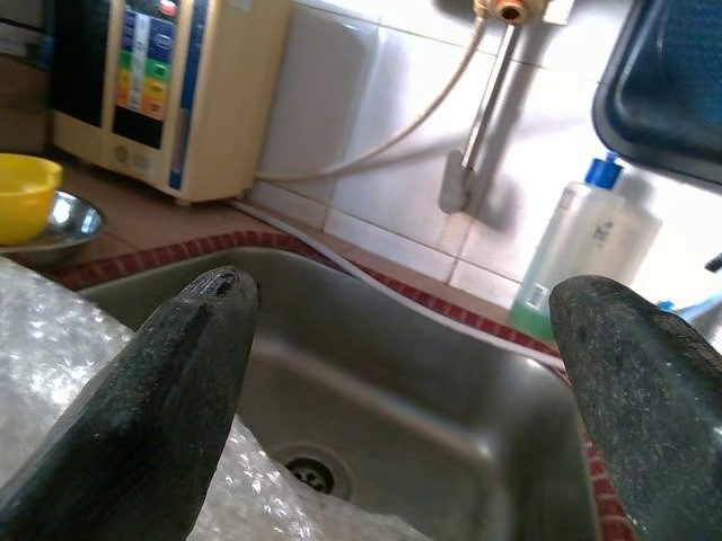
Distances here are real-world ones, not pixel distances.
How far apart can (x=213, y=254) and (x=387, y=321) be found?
0.209 metres

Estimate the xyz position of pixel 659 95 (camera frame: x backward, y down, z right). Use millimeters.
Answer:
(-430, -161, 289)

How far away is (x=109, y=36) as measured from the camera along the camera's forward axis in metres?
0.495

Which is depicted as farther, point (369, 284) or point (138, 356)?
point (369, 284)

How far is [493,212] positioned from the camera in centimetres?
55.6

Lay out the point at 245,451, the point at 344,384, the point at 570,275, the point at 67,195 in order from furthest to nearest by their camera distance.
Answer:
the point at 344,384
the point at 570,275
the point at 67,195
the point at 245,451

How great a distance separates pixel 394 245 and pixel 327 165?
14.3 centimetres

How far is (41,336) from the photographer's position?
0.701 feet

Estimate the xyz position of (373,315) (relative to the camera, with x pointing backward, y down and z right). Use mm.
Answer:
(-527, 61, 17)

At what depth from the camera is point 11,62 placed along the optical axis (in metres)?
0.484

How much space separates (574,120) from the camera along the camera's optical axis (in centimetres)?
50.8

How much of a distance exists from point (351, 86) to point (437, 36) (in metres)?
0.122

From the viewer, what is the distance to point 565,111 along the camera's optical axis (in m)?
0.509

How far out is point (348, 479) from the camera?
0.457 m

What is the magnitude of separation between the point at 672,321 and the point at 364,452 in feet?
1.520

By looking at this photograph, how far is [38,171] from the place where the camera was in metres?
0.370

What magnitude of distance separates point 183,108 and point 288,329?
0.284 meters

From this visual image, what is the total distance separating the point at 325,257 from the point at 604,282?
1.566ft

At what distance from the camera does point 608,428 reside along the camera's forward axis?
0.079 m

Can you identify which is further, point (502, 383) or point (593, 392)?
point (502, 383)

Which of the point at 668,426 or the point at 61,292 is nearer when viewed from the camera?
the point at 668,426

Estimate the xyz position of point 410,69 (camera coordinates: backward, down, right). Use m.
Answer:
(-0.563, -0.242, 0.063)

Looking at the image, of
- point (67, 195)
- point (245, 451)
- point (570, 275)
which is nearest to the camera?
point (245, 451)
